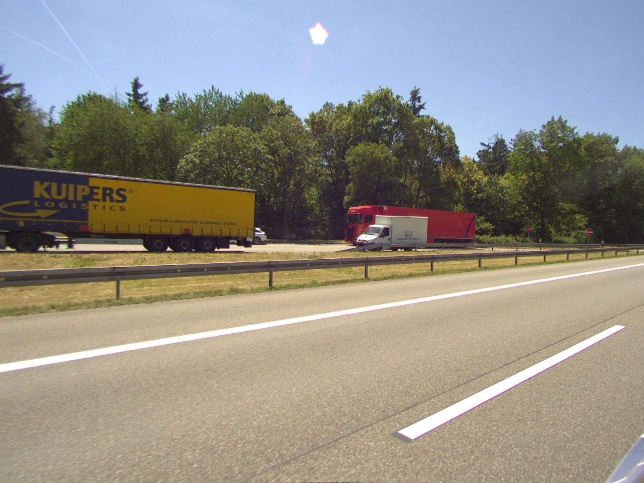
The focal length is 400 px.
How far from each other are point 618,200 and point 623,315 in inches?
3413

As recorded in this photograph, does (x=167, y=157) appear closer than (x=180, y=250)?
No

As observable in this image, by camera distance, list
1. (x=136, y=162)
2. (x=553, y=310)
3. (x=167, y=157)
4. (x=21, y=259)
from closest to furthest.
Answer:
(x=553, y=310) → (x=21, y=259) → (x=136, y=162) → (x=167, y=157)

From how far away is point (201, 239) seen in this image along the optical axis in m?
23.6

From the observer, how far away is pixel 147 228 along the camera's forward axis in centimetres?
2199

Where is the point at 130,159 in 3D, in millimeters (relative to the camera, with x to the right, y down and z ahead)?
(-19431, -8051, 41075)

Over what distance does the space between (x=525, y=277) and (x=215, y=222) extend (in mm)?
16909

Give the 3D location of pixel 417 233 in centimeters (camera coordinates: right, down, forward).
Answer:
(808, -67, 3360)

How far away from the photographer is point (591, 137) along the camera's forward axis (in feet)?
256

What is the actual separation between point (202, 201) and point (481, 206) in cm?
5941

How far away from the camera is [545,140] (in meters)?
70.3

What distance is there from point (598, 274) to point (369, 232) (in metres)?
17.9

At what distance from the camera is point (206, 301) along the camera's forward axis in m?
8.92

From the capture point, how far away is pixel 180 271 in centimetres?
986

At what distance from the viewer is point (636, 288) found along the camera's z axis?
1121 cm

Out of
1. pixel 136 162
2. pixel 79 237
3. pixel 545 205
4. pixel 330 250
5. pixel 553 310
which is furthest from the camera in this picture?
pixel 545 205

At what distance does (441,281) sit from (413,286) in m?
1.83

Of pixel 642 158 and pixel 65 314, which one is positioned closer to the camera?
pixel 65 314

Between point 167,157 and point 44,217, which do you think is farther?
point 167,157

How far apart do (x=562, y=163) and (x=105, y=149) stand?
6832 cm

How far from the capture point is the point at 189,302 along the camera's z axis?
8.74 metres

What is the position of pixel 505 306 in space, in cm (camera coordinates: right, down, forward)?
(389, 132, 836)

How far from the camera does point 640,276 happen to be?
14913 mm
